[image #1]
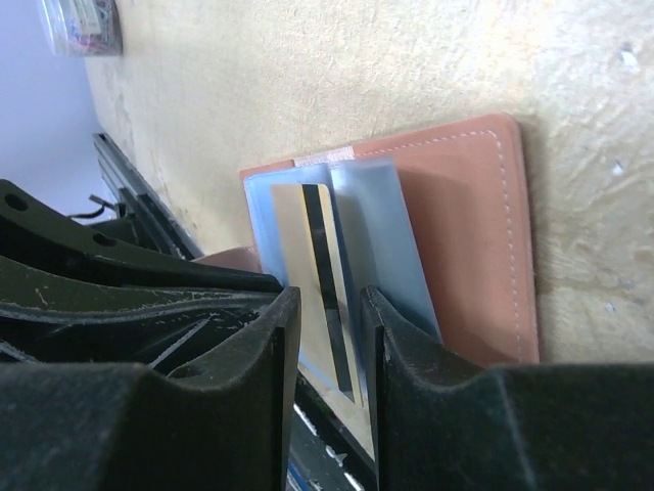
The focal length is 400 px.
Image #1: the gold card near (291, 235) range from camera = 167 mm.
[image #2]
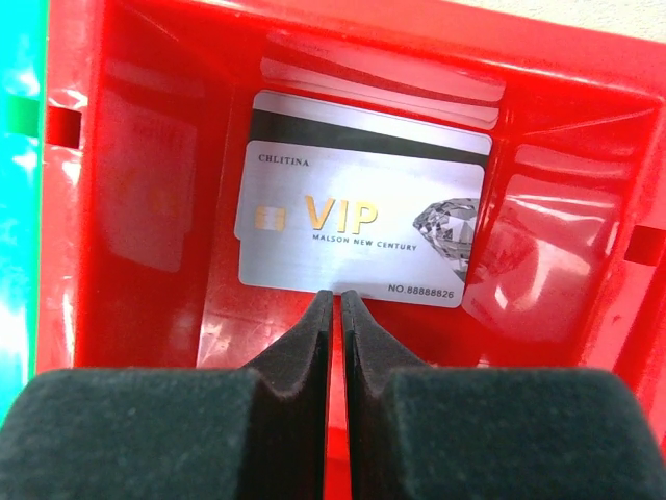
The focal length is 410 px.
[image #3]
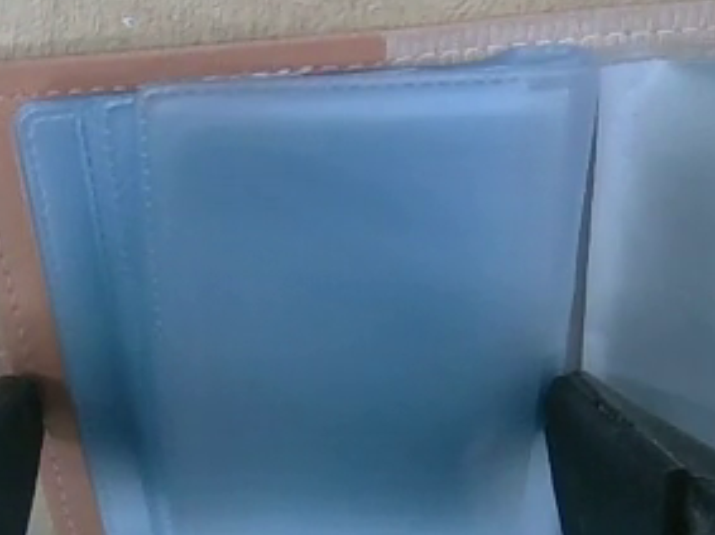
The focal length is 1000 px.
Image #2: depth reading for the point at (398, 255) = 153 mm.
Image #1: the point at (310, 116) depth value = 157 mm.
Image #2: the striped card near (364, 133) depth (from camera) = 144 mm.
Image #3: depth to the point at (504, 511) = 158 mm.
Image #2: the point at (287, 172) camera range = 148 mm.
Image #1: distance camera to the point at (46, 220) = 153 mm.
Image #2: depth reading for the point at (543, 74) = 79 mm.
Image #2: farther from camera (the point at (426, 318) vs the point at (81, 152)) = The point at (426, 318).
